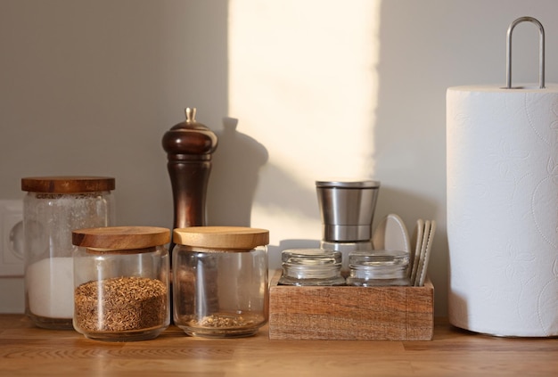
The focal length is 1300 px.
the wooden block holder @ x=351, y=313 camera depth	1.29 m
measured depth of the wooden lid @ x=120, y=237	1.27 m
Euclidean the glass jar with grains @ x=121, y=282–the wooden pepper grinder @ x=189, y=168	0.16 m
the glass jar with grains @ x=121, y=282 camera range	1.28 m
